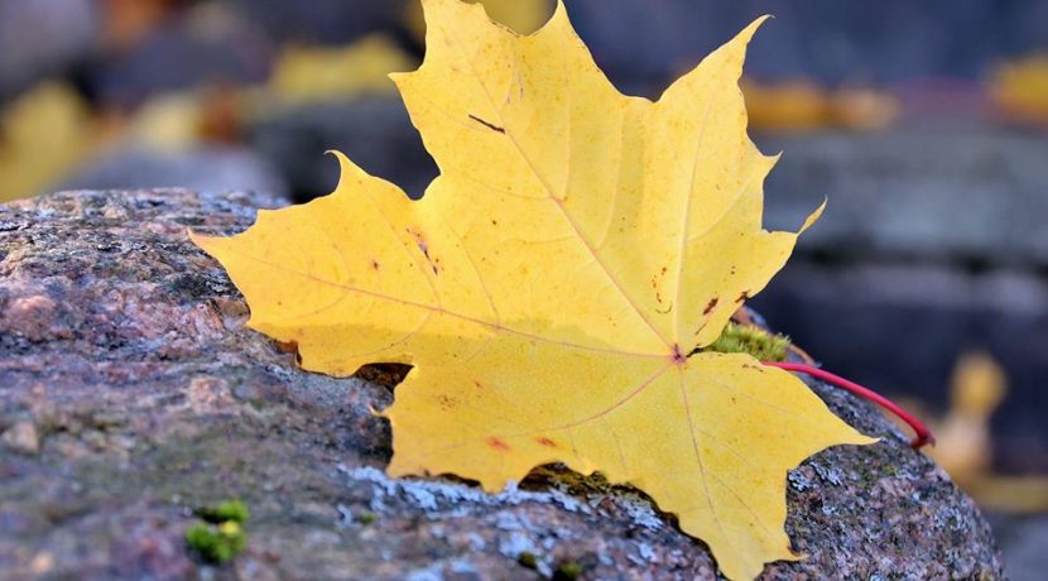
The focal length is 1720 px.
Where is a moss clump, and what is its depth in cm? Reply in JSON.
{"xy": [750, 342], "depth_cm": 44.6}
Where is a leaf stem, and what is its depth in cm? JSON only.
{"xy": [864, 394], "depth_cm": 41.6}
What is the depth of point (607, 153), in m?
0.395
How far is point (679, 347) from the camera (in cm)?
39.2
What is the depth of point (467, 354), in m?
0.382
